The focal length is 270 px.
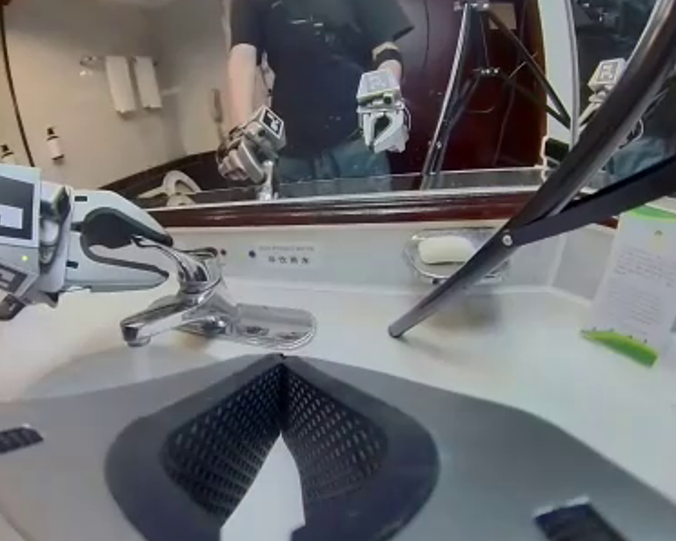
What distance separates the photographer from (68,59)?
726 millimetres

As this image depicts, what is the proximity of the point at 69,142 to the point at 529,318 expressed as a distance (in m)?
1.822

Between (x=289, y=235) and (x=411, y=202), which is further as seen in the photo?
(x=289, y=235)

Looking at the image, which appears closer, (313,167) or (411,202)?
(411,202)

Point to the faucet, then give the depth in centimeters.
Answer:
(204, 322), 32.3 centimeters

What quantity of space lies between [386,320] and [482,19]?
0.561 meters

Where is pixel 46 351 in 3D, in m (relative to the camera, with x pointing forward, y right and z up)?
(0.287, -0.435, -0.155)

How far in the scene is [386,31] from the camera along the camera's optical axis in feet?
2.051

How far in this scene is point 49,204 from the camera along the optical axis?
0.142m

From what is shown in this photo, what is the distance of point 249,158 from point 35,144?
1330mm

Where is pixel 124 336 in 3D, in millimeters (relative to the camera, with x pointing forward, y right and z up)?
(214, -195, -72)

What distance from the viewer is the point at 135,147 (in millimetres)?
1302

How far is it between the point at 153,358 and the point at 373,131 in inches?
22.81

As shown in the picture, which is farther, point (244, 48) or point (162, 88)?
point (162, 88)

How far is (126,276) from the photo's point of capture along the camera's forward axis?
21.0 cm

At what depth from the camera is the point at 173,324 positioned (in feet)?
0.834

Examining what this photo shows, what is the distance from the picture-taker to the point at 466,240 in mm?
279

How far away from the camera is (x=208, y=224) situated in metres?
0.373
